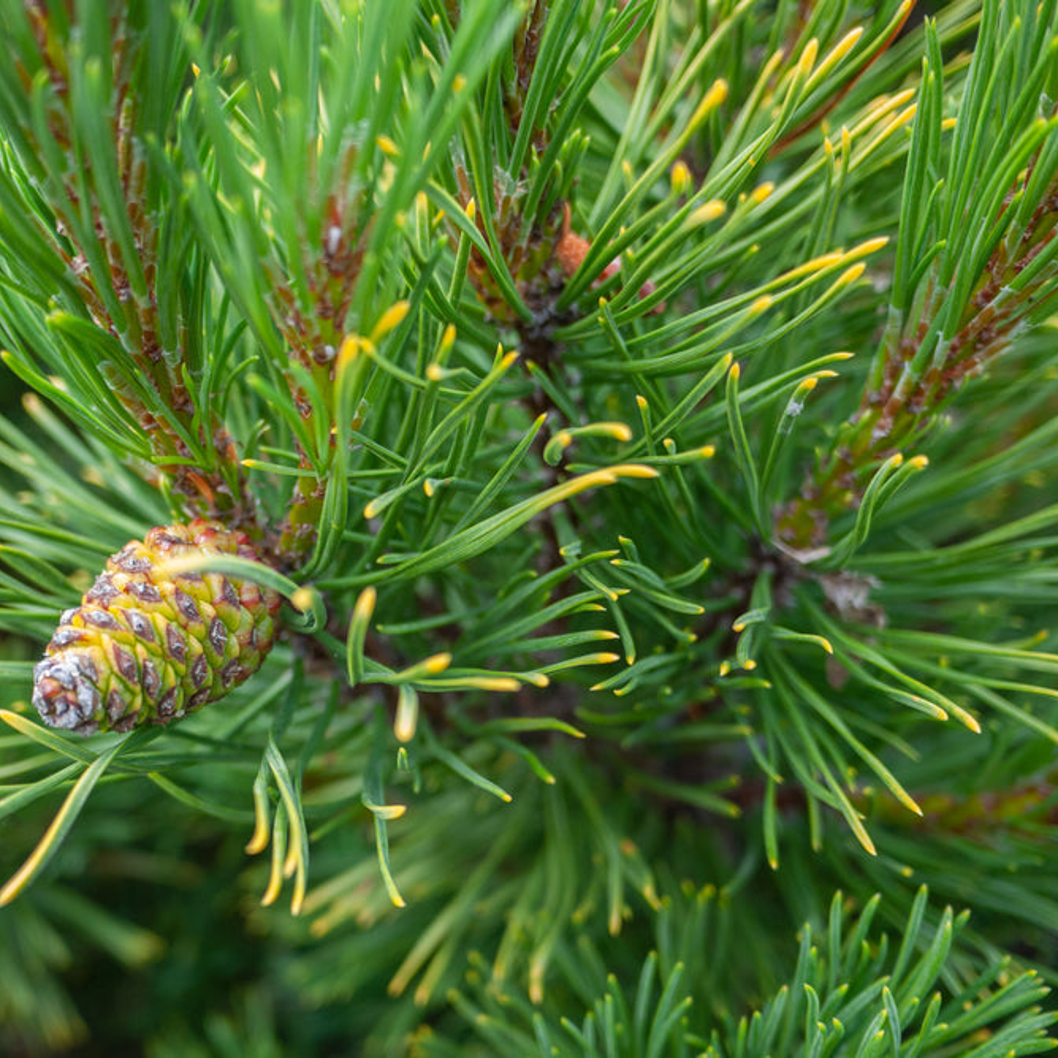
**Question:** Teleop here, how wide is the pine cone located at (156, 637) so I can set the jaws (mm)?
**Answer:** 23 mm

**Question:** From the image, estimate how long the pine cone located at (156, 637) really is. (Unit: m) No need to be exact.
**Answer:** 0.04 m

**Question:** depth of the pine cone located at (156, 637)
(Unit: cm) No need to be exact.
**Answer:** 18 cm

